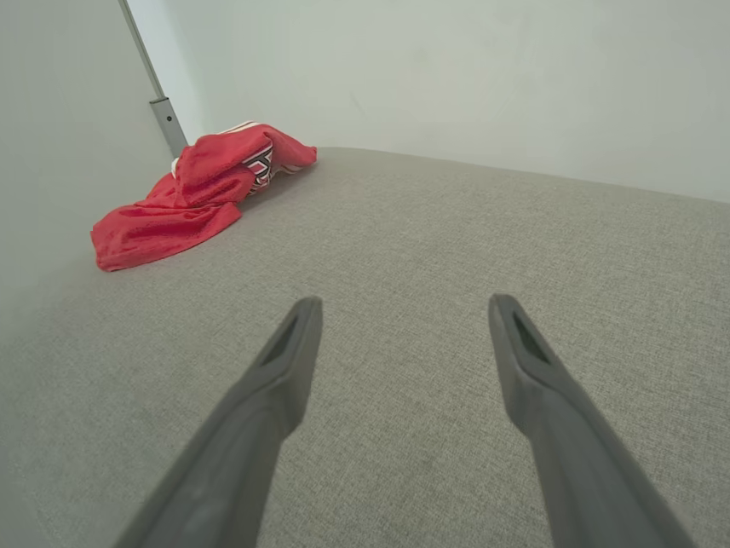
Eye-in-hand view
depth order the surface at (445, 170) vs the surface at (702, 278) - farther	The surface at (445, 170)
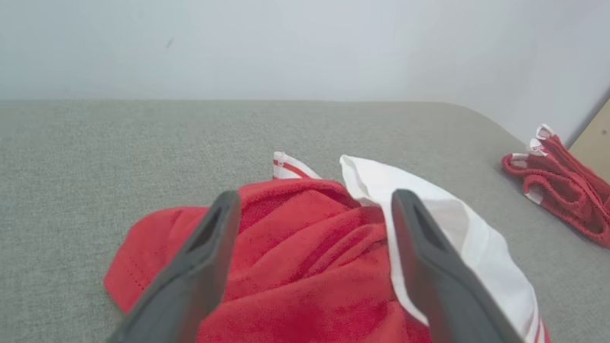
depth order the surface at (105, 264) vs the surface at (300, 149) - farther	The surface at (300, 149)
